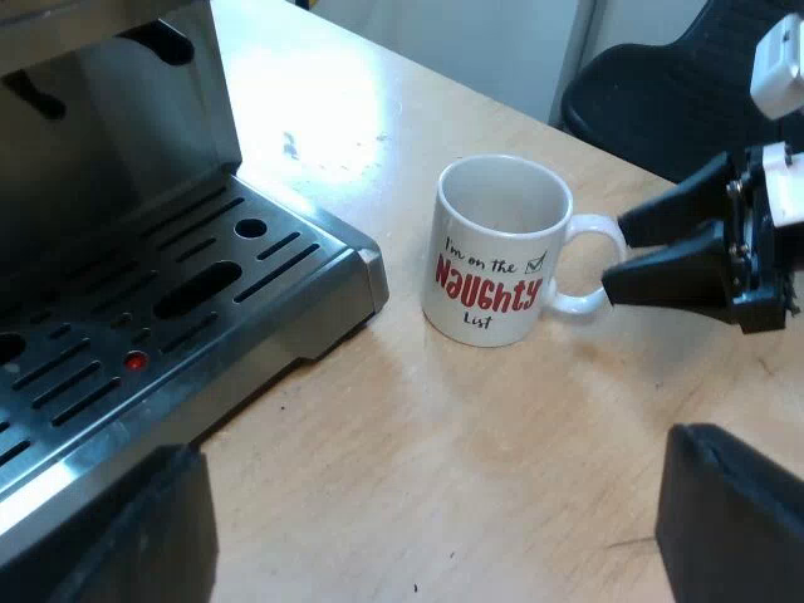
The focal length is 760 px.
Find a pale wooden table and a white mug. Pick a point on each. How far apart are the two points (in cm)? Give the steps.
Pale wooden table: at (503, 452), depth ≈ 43.2 cm
White mug: at (493, 251), depth ≈ 41.9 cm
Gap in the image plane ≈ 11.3 cm
Depth gap = 43.2 - 41.9 = 1.3 cm
Straight-line distance = √(gap in the image plane² + depth gap²) = √(11.3² + 1.3²) = 11.4 cm
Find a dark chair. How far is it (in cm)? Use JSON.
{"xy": [653, 88], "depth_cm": 113.0}
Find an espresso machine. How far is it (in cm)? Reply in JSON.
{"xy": [119, 176], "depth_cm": 43.1}
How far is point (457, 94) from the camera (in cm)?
71.1
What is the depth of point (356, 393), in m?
0.450
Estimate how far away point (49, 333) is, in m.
0.386
